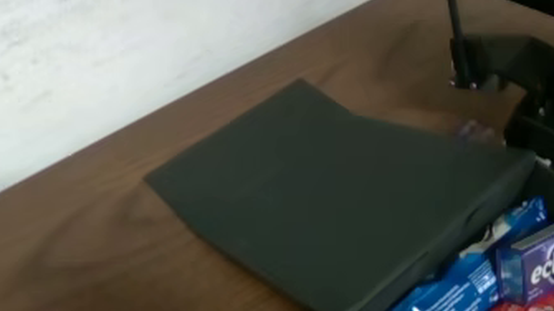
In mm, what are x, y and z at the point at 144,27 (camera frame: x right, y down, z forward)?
(-127, -122, 511)

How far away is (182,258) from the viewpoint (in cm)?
44.0

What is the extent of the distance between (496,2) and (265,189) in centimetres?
39.8

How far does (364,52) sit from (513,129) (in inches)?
9.32

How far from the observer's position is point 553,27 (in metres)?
0.637

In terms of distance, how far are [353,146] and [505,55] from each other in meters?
0.140

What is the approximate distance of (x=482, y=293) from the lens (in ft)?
1.200

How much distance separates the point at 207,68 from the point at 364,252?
0.305 metres

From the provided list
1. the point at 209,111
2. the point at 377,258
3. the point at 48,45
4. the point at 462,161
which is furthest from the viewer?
the point at 209,111

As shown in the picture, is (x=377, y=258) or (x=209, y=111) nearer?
(x=377, y=258)

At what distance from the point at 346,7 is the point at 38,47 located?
374 mm

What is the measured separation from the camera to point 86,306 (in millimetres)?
411

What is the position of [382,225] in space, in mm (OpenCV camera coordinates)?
(74, 50, 388)

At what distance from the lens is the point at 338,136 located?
1.677 ft

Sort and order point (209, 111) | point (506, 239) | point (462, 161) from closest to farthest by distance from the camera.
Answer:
point (506, 239)
point (462, 161)
point (209, 111)

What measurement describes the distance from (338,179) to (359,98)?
0.144 meters

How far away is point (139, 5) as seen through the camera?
0.496 metres

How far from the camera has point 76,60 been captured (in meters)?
0.484

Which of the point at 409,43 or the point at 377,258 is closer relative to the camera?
the point at 377,258

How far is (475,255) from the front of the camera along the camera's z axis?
1.258 feet

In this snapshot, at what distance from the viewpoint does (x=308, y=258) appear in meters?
0.379

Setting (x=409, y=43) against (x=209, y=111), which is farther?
(x=409, y=43)

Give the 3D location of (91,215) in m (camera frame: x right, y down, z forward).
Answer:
(-0.167, 0.054, 0.471)
